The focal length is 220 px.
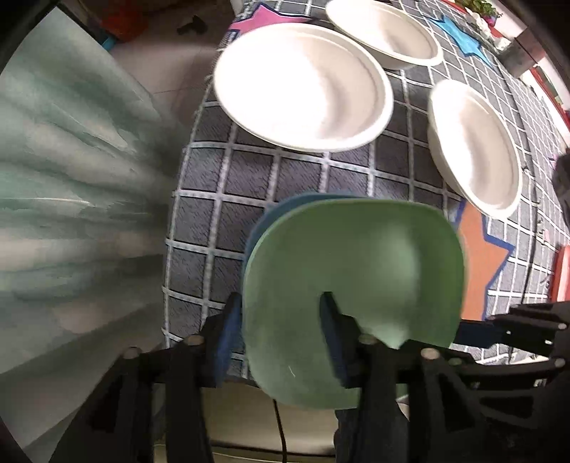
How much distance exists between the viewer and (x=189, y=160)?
0.190m

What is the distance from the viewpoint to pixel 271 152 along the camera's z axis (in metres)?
0.186

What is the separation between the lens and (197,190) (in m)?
0.190

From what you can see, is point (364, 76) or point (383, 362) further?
point (364, 76)

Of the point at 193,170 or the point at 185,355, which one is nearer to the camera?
the point at 185,355

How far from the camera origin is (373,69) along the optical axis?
0.161 metres

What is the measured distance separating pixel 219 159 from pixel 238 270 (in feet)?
0.341

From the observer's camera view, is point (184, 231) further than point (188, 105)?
No

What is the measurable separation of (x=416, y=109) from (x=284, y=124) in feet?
0.492

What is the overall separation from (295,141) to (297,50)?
133 mm

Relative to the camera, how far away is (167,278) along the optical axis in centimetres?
19.5

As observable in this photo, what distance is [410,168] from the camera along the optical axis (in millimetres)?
179

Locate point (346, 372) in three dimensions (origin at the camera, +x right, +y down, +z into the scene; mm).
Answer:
(22, 46, 61)

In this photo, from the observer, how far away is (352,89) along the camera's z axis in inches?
6.99

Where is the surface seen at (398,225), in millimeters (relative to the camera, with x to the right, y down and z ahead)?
(71, -7, 120)

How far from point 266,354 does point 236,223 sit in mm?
113

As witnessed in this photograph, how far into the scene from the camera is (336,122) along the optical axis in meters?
0.181

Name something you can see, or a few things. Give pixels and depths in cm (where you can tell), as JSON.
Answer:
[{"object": "pink dish", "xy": [562, 274]}, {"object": "checked tablecloth", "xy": [221, 221], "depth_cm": 19.0}, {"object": "blue square bowl", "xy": [270, 217]}, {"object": "pale green draped cloth", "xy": [71, 177]}, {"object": "green square bowl", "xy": [356, 270]}]
